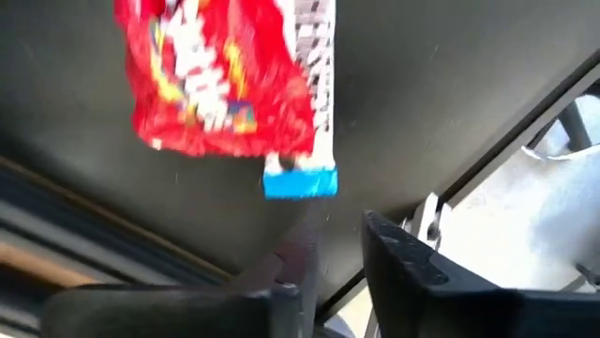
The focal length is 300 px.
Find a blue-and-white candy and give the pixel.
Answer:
[322, 141]

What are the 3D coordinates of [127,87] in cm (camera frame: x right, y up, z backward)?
(-7.2, 3.5, -12.4)

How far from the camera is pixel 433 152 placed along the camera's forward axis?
0.15 metres

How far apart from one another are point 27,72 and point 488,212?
0.760ft

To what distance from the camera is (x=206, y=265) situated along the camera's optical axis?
166mm

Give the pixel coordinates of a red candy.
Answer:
[220, 80]

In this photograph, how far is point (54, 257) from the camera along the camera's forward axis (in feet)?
0.46

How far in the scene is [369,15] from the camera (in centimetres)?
12.1

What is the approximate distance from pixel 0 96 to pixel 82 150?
0.111 feet

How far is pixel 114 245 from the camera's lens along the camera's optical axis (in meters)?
0.14

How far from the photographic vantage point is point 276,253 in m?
0.07

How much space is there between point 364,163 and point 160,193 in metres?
0.10

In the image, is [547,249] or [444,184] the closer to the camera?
[444,184]

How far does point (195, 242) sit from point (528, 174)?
0.604 feet

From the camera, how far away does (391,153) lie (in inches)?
5.88

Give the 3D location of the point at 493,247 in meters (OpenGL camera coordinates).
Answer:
(0.120, -0.047, -0.189)

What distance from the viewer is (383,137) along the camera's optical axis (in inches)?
5.72

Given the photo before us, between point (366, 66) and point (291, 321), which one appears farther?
point (366, 66)

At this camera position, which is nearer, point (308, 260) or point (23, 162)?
point (308, 260)
